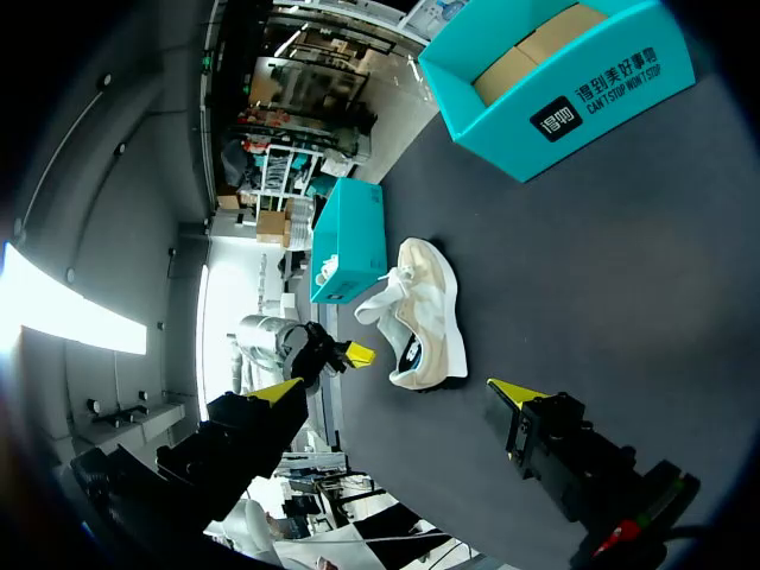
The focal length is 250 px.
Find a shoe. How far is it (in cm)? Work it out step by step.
Pixel: (416, 315)
Endpoints: (358, 321), (454, 309)
Span in the image = √((454 - 358)² + (321 - 309)²) = 97 px
Actual span ≈ 16.0 cm
Depth = focal length × actual span / span in the image = 250 × 16.0 / 97 = 41.2 cm
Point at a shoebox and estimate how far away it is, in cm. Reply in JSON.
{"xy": [537, 101], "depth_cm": 16.8}
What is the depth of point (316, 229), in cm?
94.6
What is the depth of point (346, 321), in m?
0.95
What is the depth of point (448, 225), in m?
0.46
